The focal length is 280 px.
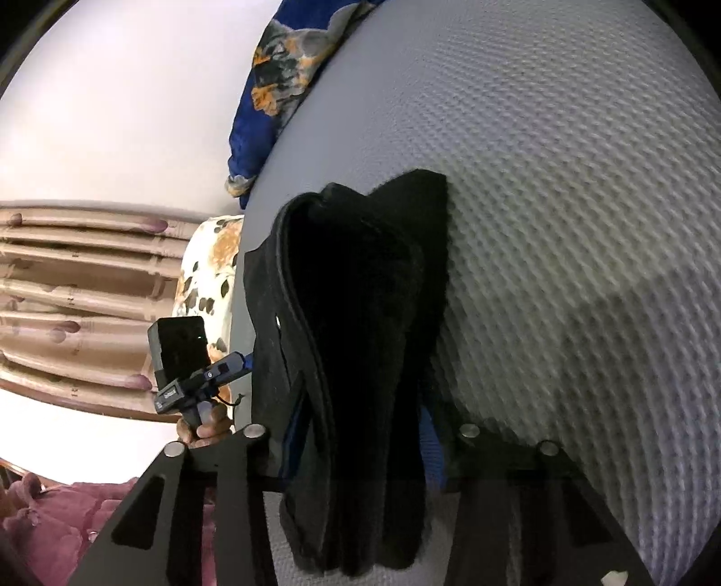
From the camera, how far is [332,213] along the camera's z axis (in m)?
0.09

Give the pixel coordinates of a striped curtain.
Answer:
[77, 293]

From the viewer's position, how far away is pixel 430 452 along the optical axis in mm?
78

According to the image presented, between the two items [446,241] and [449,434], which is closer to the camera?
[449,434]

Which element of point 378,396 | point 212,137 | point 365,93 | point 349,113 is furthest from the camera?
point 212,137

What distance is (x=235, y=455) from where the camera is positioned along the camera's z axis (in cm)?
6.7

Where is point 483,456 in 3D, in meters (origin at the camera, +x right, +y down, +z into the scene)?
(0.036, 0.044, 0.066)

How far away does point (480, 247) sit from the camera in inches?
3.80

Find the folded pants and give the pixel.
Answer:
(361, 338)

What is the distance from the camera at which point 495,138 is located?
0.09 meters

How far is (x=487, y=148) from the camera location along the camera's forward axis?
92 mm

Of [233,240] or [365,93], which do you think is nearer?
[365,93]

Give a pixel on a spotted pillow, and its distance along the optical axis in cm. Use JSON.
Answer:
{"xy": [207, 275], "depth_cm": 80.7}

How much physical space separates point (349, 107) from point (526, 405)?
10.69 inches

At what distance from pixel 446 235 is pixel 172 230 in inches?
49.56

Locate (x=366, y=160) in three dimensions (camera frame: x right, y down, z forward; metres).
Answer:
(0.005, -0.102, 0.177)

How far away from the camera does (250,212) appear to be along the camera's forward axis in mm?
658

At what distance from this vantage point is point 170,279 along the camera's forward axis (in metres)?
1.01

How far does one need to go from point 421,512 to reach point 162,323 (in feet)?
1.06
